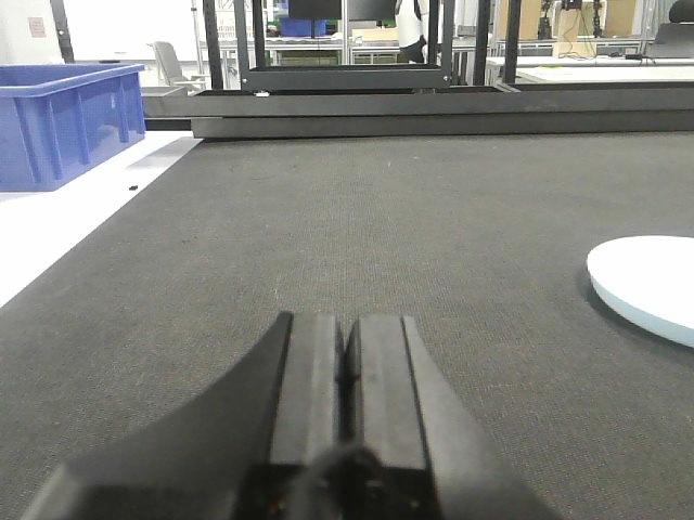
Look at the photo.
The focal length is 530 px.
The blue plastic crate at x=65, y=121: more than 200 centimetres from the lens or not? no
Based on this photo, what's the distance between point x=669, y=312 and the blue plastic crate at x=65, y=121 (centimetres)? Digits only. 85
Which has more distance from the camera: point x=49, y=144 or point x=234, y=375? point x=49, y=144
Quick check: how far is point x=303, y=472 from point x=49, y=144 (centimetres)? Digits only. 89
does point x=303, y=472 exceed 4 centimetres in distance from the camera yes
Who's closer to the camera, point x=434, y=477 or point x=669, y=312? point x=434, y=477
